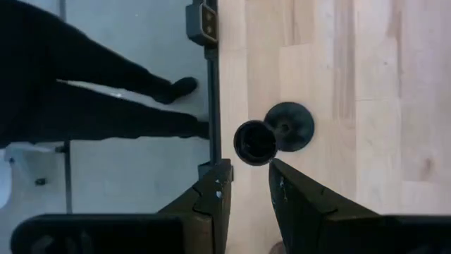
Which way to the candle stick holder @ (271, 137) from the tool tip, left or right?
right
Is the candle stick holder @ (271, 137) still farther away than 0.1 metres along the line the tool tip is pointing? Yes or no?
no
